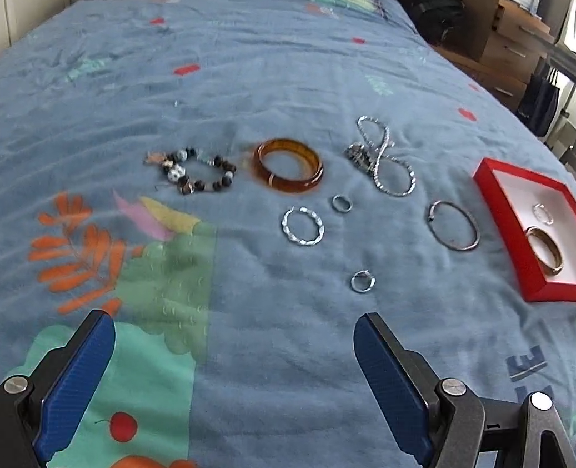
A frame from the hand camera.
Looking through the camera, the spot at (402, 142) is about 44.7 cm away.
The distance between the lens and the spot at (277, 349) is 23.1 cm.
Of the two, the spot at (465, 35) and the spot at (160, 149), the farther is the spot at (465, 35).
The spot at (12, 382) lies at roughly 5.8 cm from the camera.
Of the two, the spot at (401, 339) and the spot at (471, 259), the farther is the spot at (471, 259).
The distance separating the spot at (471, 259) and the spot at (402, 142) is roughly 19.9 cm.
The distance of the spot at (160, 149) from the spot at (465, 35) is about 200.7 cm.
Measured in 3D, the distance from the spot at (401, 339) to the spot at (277, 349) is 10.0 cm.
